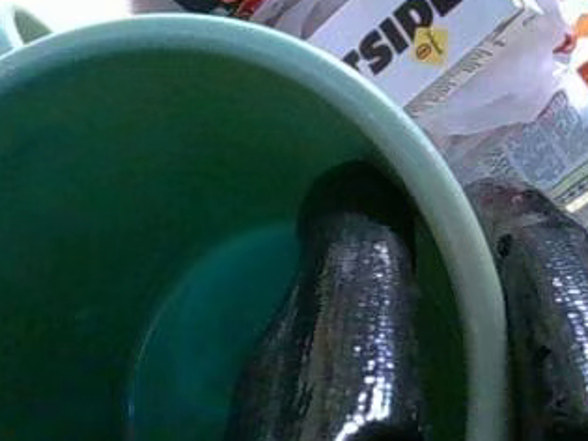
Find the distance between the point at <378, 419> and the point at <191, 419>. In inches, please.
Estimated: 3.1 inches.
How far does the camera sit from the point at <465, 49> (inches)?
9.7 inches, roughly.
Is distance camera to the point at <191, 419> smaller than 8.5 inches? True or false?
true
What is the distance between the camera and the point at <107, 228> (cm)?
It's 10.9 centimetres away.
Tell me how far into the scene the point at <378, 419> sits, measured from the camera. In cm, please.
Estimated at 5.1 centimetres.
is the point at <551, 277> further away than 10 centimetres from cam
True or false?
false
